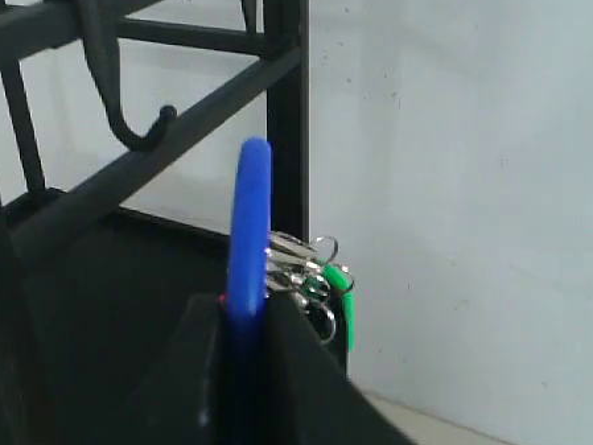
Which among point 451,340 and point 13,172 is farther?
point 13,172

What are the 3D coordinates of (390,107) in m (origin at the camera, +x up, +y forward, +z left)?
(0.074, 0.421, -0.060)

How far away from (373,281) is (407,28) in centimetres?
19.4

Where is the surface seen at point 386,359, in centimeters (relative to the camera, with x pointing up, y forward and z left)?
(-10.8, 53.7, -7.0)

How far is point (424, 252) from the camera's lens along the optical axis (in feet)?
1.54

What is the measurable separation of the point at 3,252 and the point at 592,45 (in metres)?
0.32

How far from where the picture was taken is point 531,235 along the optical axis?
0.43 metres

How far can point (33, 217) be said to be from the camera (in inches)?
7.50

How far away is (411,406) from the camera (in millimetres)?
556

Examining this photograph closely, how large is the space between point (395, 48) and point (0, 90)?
0.37m

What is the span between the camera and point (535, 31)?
0.36 meters

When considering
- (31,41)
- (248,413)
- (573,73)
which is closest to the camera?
(248,413)

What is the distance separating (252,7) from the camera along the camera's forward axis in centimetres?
26.2

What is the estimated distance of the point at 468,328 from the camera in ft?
1.60

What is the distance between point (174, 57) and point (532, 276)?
0.947 feet

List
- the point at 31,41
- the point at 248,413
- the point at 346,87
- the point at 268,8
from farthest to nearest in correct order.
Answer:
the point at 346,87, the point at 268,8, the point at 31,41, the point at 248,413

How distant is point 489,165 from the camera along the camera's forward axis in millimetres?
415

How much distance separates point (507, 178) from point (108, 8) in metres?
0.30

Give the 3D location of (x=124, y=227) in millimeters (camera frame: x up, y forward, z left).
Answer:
(-4, 429, 114)

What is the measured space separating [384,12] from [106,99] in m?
0.24

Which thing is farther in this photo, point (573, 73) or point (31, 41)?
point (573, 73)

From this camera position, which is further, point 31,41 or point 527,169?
point 527,169

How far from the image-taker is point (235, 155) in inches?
19.33
